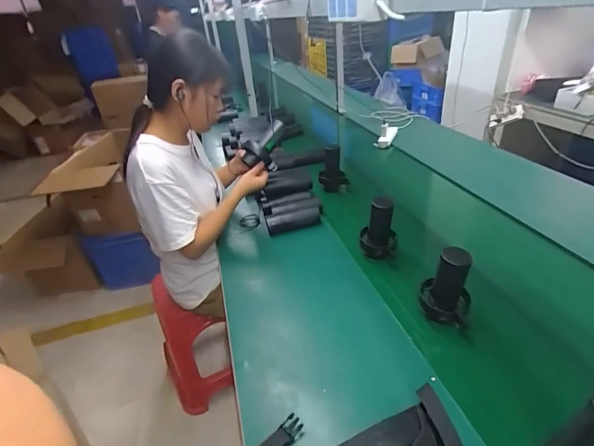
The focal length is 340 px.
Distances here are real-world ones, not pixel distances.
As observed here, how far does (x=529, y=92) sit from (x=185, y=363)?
94.52 inches

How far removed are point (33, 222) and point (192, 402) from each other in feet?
4.505

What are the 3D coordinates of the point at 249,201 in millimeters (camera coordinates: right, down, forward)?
(-167, -76, 1188)

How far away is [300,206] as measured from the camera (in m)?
1.053

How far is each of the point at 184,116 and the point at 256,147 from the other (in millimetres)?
208

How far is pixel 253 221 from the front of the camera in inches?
42.92

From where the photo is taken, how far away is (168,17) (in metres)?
2.027

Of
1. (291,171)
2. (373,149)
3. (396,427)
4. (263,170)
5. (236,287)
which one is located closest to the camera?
(396,427)

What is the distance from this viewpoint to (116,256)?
73.48 inches

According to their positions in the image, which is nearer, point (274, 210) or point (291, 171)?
point (274, 210)

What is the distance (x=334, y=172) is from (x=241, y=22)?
1.373m

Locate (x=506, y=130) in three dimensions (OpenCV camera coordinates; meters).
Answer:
(1.253, -0.552, 2.012)

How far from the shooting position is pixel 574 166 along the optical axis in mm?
1782

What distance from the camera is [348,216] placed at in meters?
1.297

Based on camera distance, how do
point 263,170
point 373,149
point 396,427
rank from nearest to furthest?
point 396,427, point 263,170, point 373,149

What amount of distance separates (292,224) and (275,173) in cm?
21.6

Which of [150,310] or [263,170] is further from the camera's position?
[150,310]

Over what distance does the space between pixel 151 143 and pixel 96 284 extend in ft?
4.643

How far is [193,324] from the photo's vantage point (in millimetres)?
1221

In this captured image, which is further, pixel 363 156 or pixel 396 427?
pixel 363 156

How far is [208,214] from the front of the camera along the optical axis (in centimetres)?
95.9

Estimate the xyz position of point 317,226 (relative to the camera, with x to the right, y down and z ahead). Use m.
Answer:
(0.063, 0.009, 1.032)

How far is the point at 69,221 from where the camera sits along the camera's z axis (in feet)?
5.918
